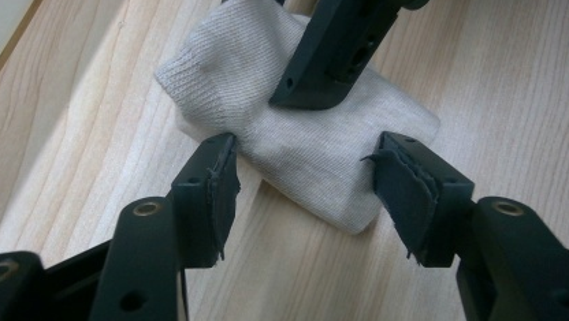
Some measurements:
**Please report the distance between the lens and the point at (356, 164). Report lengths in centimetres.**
9.0 centimetres

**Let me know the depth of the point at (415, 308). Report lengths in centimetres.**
10.6 centimetres

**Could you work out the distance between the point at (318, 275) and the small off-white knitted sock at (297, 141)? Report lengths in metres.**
0.053 metres

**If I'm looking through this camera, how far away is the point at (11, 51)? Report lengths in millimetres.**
143 millimetres

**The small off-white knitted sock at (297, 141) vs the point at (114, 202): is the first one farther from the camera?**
Nope

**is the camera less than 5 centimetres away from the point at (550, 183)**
Nope

